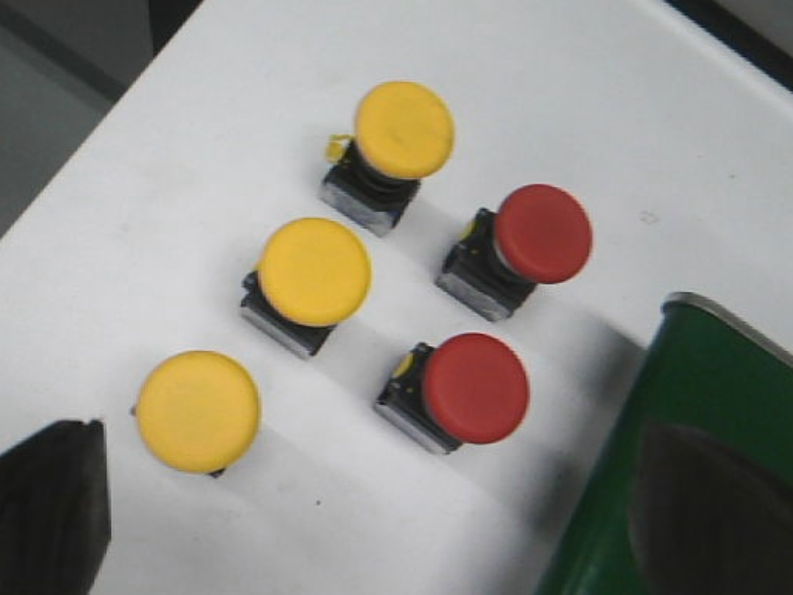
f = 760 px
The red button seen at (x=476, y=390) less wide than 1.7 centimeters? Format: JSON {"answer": false}
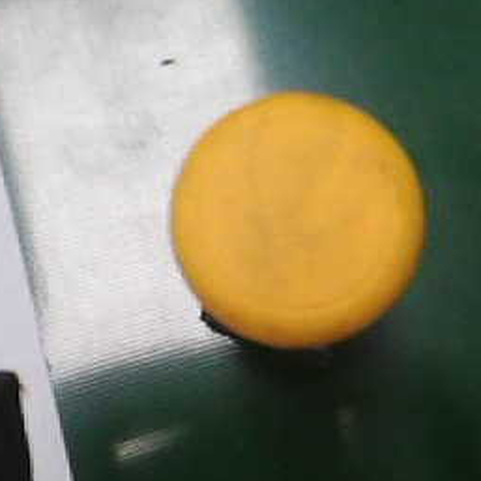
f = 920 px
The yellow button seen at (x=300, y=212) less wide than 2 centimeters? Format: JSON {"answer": false}
